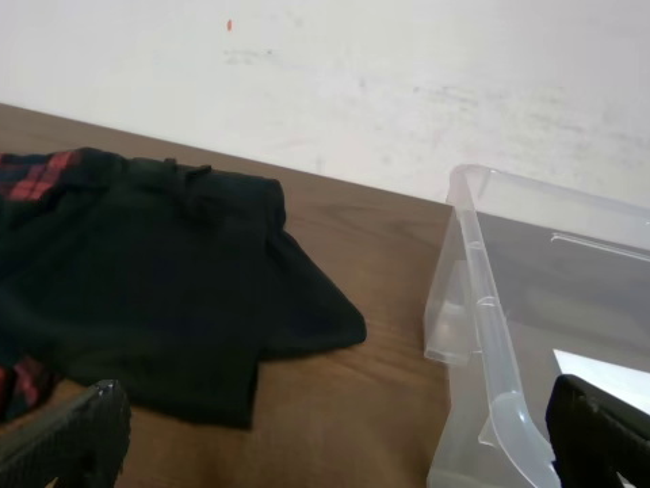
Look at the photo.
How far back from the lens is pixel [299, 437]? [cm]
27.0 cm.
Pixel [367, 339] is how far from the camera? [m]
0.357 m.
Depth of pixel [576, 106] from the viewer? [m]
0.529 m.
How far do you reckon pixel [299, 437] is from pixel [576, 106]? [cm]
50.2 cm.
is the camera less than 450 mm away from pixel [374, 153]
No.
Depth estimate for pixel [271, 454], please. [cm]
25.7 cm.
